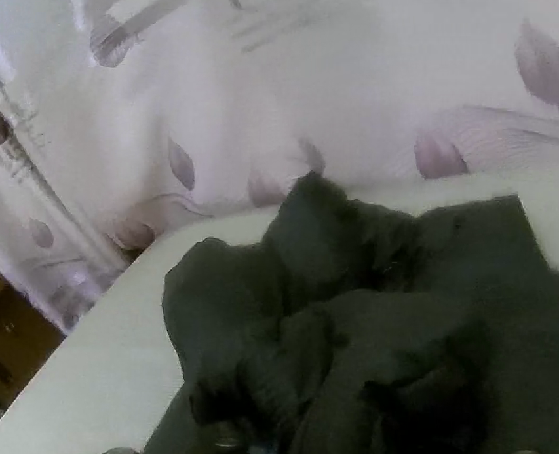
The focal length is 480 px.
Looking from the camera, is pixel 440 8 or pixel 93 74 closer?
pixel 440 8

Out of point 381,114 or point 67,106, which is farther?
point 67,106

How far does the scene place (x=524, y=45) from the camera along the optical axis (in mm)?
371

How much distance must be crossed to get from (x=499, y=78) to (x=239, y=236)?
362mm

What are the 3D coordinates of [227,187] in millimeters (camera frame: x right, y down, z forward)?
(-73, -56, 683)

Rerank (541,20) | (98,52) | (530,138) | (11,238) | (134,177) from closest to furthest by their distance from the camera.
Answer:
(541,20) < (530,138) < (98,52) < (134,177) < (11,238)

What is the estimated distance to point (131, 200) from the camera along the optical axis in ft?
2.427

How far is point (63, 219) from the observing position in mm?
794

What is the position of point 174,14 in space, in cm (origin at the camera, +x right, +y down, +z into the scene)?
(-12.7, -25.6, 53.3)

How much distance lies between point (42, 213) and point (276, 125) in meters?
0.657

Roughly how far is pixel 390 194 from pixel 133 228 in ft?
1.467

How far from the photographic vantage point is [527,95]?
39.8 cm

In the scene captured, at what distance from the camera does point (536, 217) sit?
1.227ft

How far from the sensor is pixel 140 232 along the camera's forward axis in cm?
78.3

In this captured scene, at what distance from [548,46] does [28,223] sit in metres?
1.042

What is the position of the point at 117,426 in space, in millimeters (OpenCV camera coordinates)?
(-154, 180, 406)

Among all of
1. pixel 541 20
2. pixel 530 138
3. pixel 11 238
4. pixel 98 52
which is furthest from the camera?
pixel 11 238

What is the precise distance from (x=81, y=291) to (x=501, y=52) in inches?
39.97

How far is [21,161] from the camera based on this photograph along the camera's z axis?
2.436 ft

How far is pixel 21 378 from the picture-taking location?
40.03 inches

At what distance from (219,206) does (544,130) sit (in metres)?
0.459

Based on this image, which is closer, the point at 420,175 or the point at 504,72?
the point at 504,72

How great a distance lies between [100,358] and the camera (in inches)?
21.18
